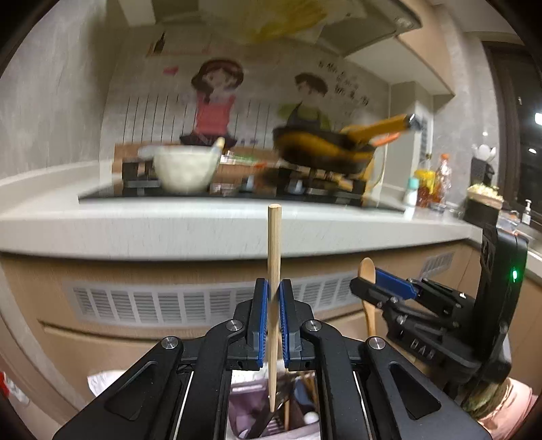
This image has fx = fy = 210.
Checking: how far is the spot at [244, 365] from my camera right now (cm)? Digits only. 7.0
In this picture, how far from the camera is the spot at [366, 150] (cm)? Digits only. 46.3
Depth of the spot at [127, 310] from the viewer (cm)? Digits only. 23.3
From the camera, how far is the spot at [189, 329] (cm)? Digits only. 27.7
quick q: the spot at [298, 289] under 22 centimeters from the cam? Nope.
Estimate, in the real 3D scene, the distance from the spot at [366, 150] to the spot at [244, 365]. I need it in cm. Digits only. 53.1
